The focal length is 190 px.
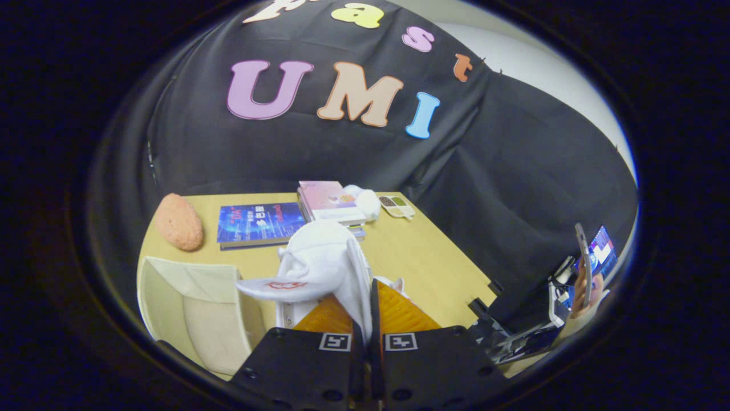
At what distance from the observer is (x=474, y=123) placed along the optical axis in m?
1.004

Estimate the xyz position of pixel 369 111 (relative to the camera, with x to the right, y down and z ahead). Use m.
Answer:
(0.001, -0.520, 0.724)

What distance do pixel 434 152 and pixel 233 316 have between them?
1282 millimetres

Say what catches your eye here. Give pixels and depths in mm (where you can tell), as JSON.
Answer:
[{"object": "small tray", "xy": [398, 206], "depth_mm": 860}, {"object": "blue book", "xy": [257, 224], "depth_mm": 454}, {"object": "pink-covered book", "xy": [330, 202], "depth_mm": 568}, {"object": "bench", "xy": [422, 262], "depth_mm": 584}, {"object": "white shoe", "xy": [322, 268]}, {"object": "storage box", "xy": [194, 307]}]

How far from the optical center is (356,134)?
779 mm

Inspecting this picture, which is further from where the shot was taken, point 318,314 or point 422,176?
point 422,176

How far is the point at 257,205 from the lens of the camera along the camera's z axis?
51.6 centimetres

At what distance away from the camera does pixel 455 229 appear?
1221 millimetres

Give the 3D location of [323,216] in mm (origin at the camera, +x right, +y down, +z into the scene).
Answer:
(-123, 11, 499)

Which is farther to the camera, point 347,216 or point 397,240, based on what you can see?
point 397,240

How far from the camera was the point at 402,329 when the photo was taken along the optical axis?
73 millimetres

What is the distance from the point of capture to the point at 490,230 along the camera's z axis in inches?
40.53

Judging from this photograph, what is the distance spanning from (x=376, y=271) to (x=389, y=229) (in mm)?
235

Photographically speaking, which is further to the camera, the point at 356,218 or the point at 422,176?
the point at 422,176

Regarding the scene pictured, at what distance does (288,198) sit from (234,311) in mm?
493

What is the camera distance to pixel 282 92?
1.625ft

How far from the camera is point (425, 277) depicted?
0.528 meters

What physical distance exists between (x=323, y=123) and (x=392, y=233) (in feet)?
1.886
